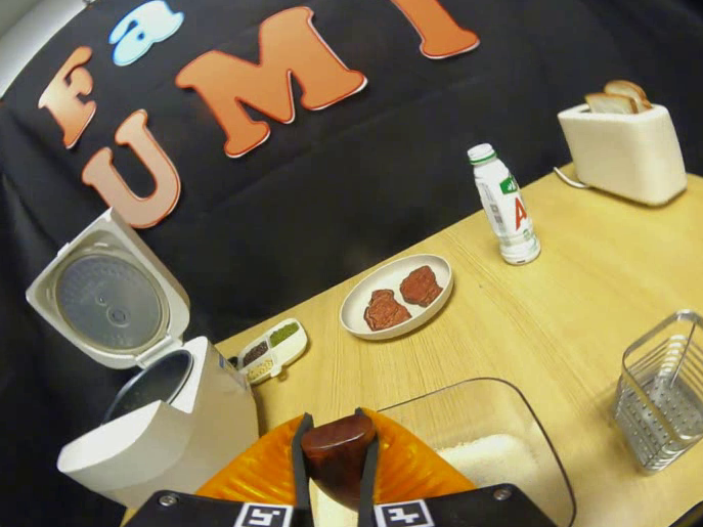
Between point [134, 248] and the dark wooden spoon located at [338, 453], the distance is forty-one centimetres.
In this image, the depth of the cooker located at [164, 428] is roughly twenty-three centimetres.
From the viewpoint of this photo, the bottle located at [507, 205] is thirty-eight centimetres away.
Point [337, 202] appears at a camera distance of seventy-four centimetres.
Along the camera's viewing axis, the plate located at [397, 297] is fifty-four centimetres out.
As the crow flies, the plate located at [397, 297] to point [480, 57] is sixty-five centimetres.
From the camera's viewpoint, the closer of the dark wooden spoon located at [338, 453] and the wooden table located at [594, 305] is the dark wooden spoon.
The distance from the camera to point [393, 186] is seventy-three centimetres.
